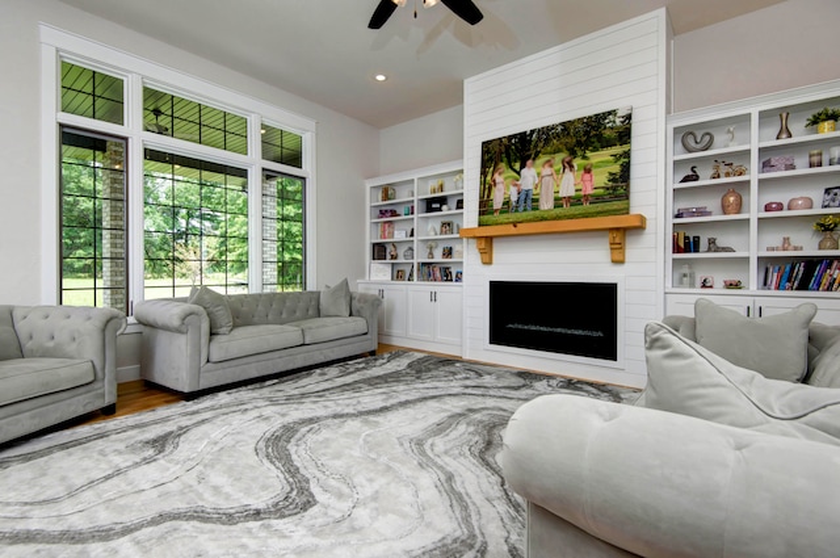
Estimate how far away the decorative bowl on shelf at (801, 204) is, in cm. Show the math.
Edges: (787, 204), (813, 203)
Physical span ≈ 20.9 cm
Span in the image = sqrt((813 - 787)^2 + (204 - 203)^2) = 26 px
Focal length ≈ 410 px
Distance = focal length * physical span / span in the image = 410 * 20.9 / 26 = 329.6 cm
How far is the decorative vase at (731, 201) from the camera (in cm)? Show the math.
Edges: (731, 188), (731, 214)
Physical span ≈ 23.1 cm
Span in the image = 214 - 188 = 26 px
Distance = focal length * physical span / span in the image = 410 * 23.1 / 26 = 364.3 cm
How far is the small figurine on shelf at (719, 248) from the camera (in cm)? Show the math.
Edges: (706, 249), (734, 249)
Physical span ≈ 25.6 cm
Span in the image = 734 - 706 = 28 px
Distance = focal length * physical span / span in the image = 410 * 25.6 / 28 = 374.9 cm
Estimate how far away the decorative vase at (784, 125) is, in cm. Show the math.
Edges: (780, 112), (784, 139)
Physical span ≈ 22.1 cm
Span in the image = sqrt((784 - 780)^2 + (139 - 112)^2) = 27 px
Distance = focal length * physical span / span in the image = 410 * 22.1 / 27 = 335.6 cm
